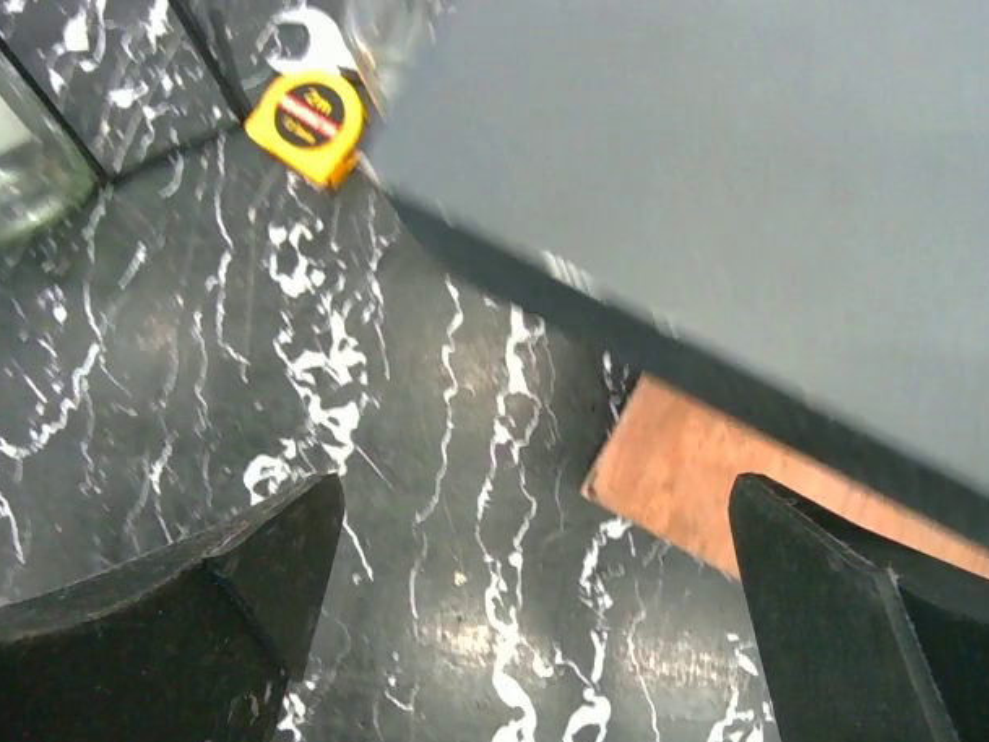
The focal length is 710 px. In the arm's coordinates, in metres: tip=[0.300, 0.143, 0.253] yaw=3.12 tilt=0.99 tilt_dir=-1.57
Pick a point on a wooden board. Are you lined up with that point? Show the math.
Wooden board: pixel (678, 450)
Spot straight below the gripper: (548, 480)
Error right in the picture ≈ 0.070 m
Error up in the picture ≈ 0.016 m
Picture right, in the arm's axes = (cos(yaw), sin(yaw)) = (cos(3.12), sin(3.12)) = (-1.000, 0.022)
Picture up, in the arm's axes = (-sin(yaw), cos(yaw)) = (-0.022, -1.000)
Move = error right × picture right + error up × picture up = 0.070 × (-1.000, 0.022) + 0.016 × (-0.022, -1.000) = (-0.070, -0.014) m
New position = tip + move = (0.300, 0.143) + (-0.070, -0.014) = (0.230, 0.129) m
Distance to move = √((-0.070)² + (-0.014)²) = 0.071 m
Lined up (within 0.02 m)? 0.071 ≥ 0.02, so no
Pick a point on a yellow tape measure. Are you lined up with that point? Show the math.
Yellow tape measure: pixel (306, 122)
Spot straight below the gripper: (548, 480)
Error right in the picture ≈ -0.131 m
Error up in the picture ≈ 0.196 m
Picture right, in the arm's axes = (cos(yaw), sin(yaw)) = (cos(3.12), sin(3.12)) = (-1.000, 0.022)
Picture up, in the arm's axes = (-sin(yaw), cos(yaw)) = (-0.022, -1.000)
Move = error right × picture right + error up × picture up = -0.131 × (-1.000, 0.022) + 0.196 × (-0.022, -1.000) = (0.127, -0.199) m
New position = tip + move = (0.300, 0.143) + (0.127, -0.199) = (0.427, -0.056) m
Distance to move = √(0.127² + (-0.199)²) = 0.236 m
Lined up (within 0.02 m)? 0.236 ≥ 0.02, so no
